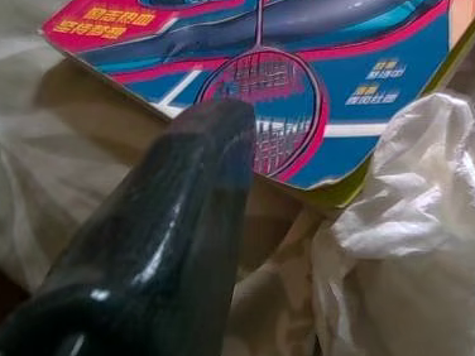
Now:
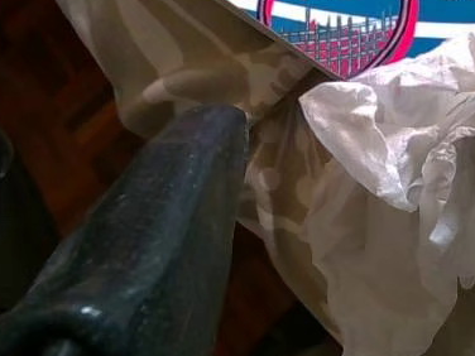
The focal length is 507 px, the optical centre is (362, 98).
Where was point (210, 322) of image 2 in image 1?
on the gripper
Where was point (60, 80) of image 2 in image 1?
out of view
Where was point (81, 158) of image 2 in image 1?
out of view
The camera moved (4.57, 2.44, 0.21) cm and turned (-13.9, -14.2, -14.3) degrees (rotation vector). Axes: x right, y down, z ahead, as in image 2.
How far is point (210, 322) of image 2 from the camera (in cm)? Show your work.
Match in image 1: it moves with the camera, so can't triangulate
Estimated depth ≈ 7.2 cm
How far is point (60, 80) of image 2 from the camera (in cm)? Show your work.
Match in image 1: out of view, so can't triangulate
Estimated depth ≈ 85.1 cm
